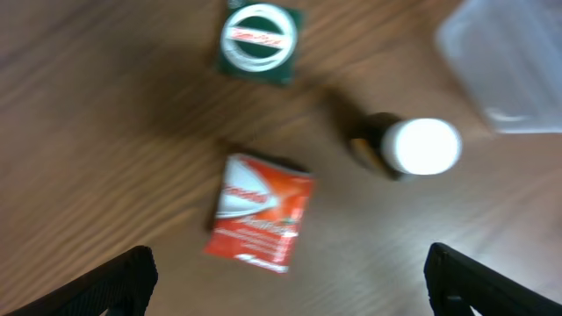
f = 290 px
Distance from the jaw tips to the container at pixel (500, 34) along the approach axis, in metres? Approximately 0.122m.
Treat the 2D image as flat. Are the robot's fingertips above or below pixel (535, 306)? Above.
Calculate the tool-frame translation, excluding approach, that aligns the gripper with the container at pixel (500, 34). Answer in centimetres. Right 13.6cm, up 6.4cm.
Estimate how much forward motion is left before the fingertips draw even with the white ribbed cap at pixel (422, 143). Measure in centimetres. Approximately 6.5cm.
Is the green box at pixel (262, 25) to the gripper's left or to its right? Left.
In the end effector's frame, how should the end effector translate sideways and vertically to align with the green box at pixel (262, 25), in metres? Left 0.017m, up 0.068m.
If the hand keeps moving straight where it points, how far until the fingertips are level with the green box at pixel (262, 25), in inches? Approximately 7.5in.
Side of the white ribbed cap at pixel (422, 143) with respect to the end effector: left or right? Right.
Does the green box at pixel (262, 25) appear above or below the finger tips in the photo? Above.
